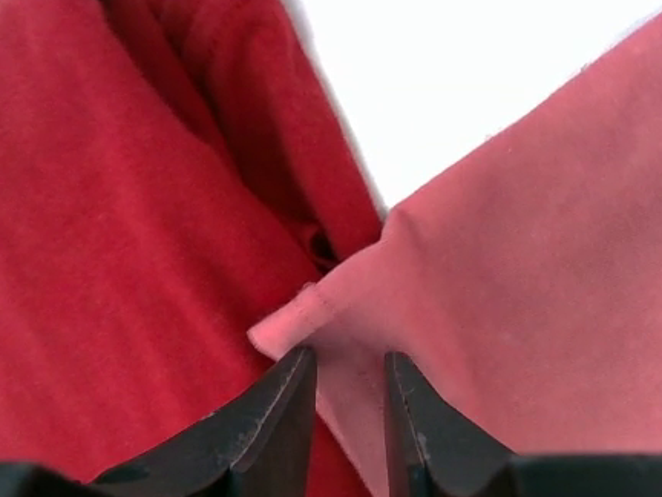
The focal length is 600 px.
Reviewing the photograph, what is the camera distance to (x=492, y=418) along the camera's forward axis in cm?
16.4

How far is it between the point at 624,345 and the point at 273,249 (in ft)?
0.302

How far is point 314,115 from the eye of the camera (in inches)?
6.10

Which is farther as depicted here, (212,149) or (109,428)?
(109,428)

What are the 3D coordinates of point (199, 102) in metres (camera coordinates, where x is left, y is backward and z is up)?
(0.033, -0.155, 0.036)

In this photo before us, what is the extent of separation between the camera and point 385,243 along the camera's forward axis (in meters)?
0.149

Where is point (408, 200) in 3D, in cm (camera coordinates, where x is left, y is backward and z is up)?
(-2.1, -16.1, 1.3)

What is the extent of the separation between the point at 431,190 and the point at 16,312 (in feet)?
0.406

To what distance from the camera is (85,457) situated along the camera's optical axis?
192mm

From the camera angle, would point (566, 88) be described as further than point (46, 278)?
No

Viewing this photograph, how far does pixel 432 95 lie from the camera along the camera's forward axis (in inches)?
5.96

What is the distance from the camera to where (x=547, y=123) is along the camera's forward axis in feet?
0.462

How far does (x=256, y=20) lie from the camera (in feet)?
0.491

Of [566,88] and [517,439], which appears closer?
[566,88]

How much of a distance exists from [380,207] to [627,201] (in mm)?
62

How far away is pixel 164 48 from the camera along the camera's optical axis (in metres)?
0.152

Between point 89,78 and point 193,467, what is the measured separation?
0.310 ft
